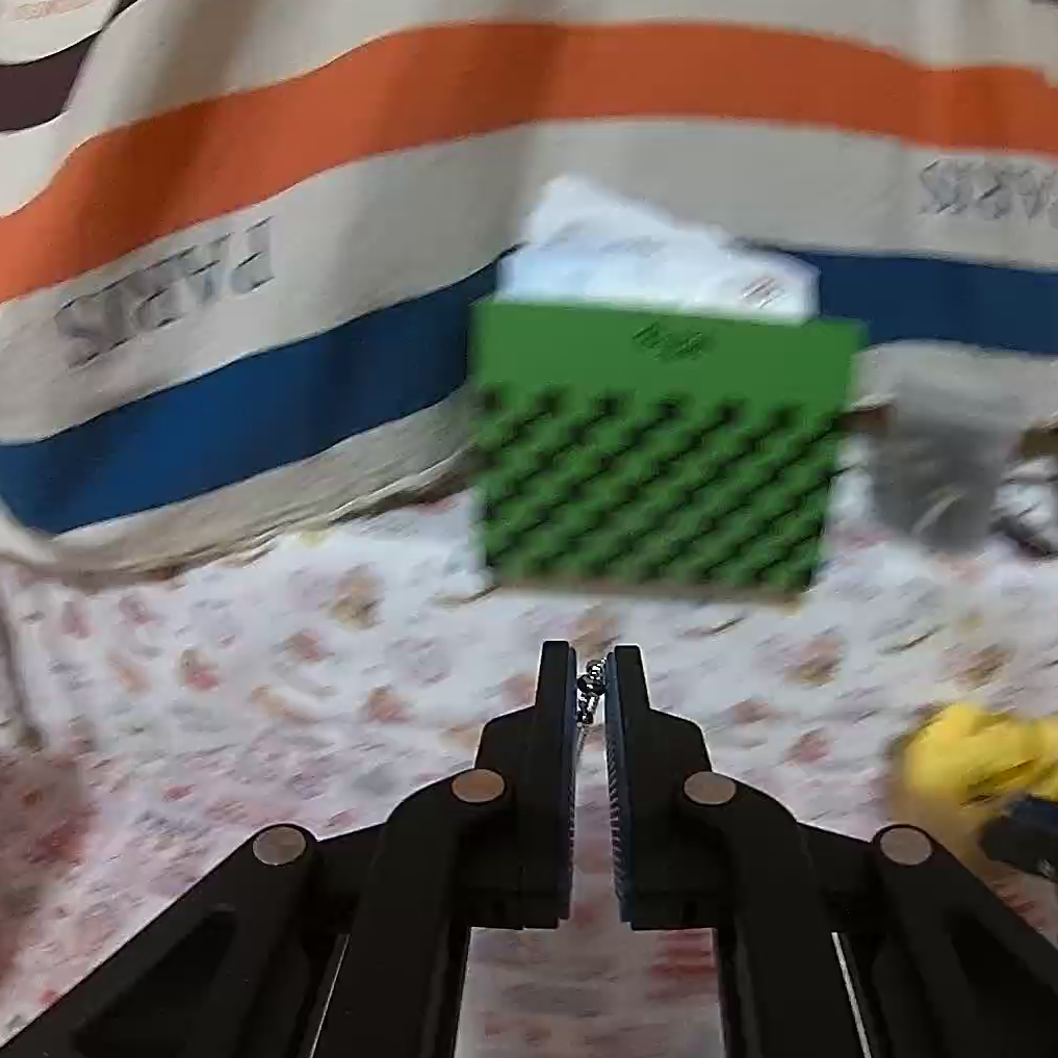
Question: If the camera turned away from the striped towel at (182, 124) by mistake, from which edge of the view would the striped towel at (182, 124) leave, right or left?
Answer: left

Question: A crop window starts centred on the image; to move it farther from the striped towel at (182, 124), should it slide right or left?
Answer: right

